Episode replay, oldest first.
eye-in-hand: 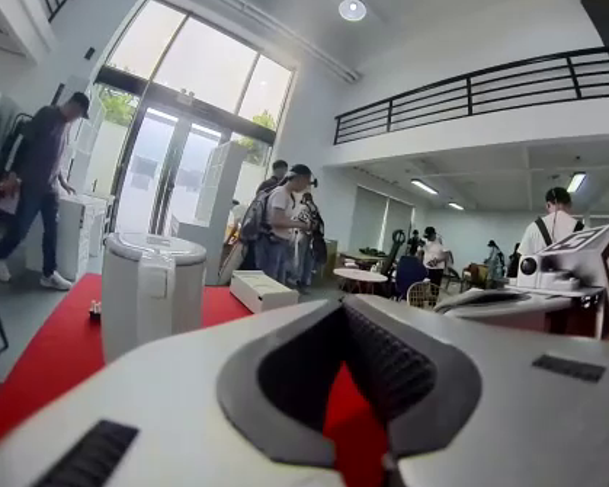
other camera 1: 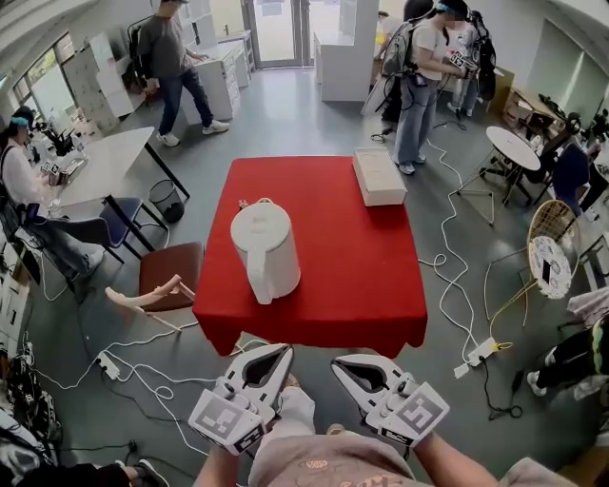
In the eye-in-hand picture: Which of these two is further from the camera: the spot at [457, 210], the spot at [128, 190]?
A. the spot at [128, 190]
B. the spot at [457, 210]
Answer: B. the spot at [457, 210]
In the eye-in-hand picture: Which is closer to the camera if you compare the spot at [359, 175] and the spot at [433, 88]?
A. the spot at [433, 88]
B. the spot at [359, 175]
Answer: A. the spot at [433, 88]
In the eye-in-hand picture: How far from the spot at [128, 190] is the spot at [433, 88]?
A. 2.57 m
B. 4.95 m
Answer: B. 4.95 m
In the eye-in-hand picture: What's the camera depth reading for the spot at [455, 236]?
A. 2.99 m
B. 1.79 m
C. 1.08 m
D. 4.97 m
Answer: D. 4.97 m
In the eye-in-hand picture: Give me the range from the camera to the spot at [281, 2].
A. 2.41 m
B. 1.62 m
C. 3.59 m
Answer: A. 2.41 m
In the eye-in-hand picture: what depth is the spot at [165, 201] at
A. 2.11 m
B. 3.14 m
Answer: B. 3.14 m
